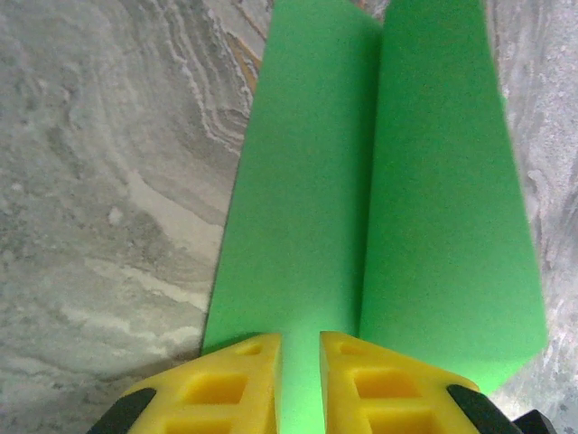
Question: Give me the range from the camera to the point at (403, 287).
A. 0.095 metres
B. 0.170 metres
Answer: A

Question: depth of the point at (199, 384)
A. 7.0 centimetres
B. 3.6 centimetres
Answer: A

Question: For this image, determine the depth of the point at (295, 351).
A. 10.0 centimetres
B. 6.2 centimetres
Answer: A

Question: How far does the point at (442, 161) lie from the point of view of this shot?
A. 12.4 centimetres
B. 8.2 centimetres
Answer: B

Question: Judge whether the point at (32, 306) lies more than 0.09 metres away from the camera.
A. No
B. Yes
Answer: A

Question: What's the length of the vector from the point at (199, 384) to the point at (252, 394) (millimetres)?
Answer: 14 millimetres.

